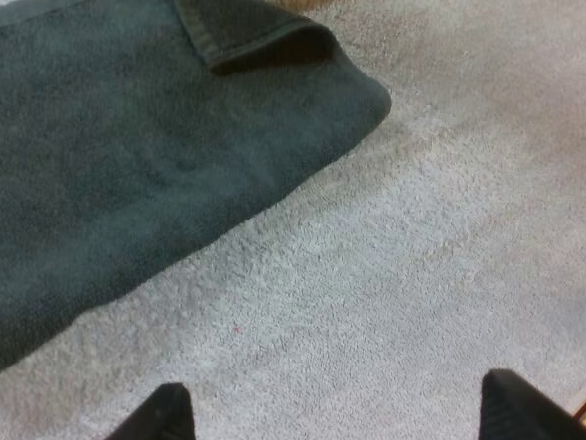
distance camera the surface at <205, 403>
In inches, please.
11.7 inches

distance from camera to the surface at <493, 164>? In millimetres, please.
430 millimetres

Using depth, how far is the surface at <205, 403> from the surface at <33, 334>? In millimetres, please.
85 millimetres

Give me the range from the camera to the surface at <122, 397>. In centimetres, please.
28.1 centimetres

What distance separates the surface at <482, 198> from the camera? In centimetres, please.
41.5 centimetres

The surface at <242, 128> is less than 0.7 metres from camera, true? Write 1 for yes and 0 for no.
1

